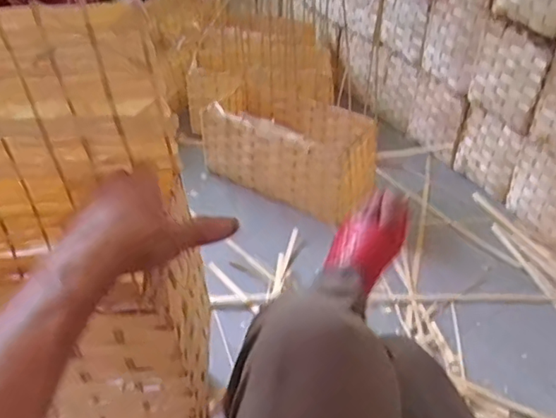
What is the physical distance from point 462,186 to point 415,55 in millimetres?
410

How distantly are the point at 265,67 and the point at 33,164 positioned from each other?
1.046m

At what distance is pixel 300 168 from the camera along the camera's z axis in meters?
1.287

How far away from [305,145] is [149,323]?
0.880m

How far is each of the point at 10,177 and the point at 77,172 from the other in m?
0.069

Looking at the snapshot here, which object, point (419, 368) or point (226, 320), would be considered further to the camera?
point (226, 320)

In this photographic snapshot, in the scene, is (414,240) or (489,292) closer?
(489,292)

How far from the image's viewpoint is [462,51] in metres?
1.366

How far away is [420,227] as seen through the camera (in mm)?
1296

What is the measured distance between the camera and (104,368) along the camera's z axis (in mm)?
460

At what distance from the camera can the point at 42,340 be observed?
0.888 feet

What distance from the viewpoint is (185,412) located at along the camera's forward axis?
0.509 m

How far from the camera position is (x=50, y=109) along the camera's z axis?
19.34 inches

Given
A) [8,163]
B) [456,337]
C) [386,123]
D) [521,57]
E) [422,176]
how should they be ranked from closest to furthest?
[8,163], [456,337], [521,57], [422,176], [386,123]

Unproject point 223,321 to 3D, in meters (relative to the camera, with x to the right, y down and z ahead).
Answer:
(-0.112, 0.231, 1.104)

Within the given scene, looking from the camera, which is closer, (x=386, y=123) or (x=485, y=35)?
(x=485, y=35)

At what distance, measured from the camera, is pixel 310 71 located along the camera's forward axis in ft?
4.943

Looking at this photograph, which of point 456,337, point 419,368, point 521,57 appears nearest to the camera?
point 419,368

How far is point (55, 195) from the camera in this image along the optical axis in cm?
56.6

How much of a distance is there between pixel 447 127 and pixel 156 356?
3.930 feet

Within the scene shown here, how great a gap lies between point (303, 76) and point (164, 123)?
1056mm

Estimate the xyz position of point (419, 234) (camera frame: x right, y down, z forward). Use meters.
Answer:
(0.337, 0.061, 1.278)

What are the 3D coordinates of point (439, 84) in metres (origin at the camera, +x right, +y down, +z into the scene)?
(0.439, -0.339, 1.463)
